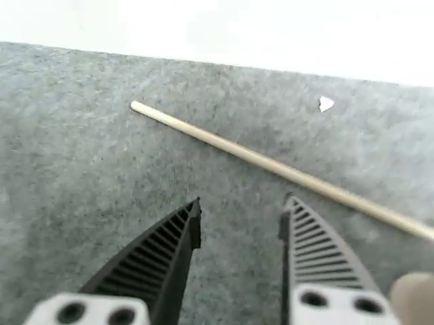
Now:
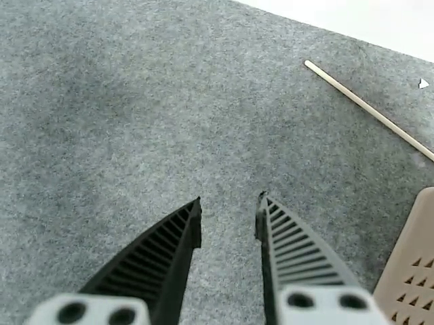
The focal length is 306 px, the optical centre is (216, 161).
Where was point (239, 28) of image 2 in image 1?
[19, 76]
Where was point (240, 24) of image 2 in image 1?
[22, 69]
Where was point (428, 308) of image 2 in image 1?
out of view
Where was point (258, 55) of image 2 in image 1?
[48, 108]
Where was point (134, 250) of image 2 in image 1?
on the gripper
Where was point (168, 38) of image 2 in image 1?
out of view
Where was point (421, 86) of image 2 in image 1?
[323, 108]
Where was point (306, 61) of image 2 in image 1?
[134, 104]
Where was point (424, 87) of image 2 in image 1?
[328, 109]
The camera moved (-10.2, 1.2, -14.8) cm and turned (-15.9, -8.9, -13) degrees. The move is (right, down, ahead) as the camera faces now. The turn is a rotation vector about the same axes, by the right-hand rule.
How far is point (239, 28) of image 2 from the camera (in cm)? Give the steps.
Match in image 1: (19, 76)
Lens distortion: small
Without the rotation = (19, 76) rotated by (15.9, 8.9, 13) degrees = (93, -55)
Disparity in x = 93 - 239 = -146 px
Pixels from centre = 93 - 216 = -123 px
Depth = (focal length × move right - pixels from centre × move ahead) / disparity = (306 × (-10.2) - (-123) × (-14.8)) / (-146) = (-3121.2 - 1820.4) / (-146) = -4941.6 / (-146) = 33.8 cm
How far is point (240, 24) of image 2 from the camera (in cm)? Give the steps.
Match in image 1: (22, 69)
Lens distortion: small
Without the rotation = (22, 69) rotated by (15.9, 8.9, 13) degrees = (96, -63)
Disparity in x = 96 - 240 = -144 px
Pixels from centre = 96 - 216 = -120 px
Depth = (focal length × move right - pixels from centre × move ahead) / disparity = (306 × (-10.2) - (-120) × (-14.8)) / (-144) = (-3121.2 - 1776) / (-144) = -4897.2 / (-144) = 34.0 cm
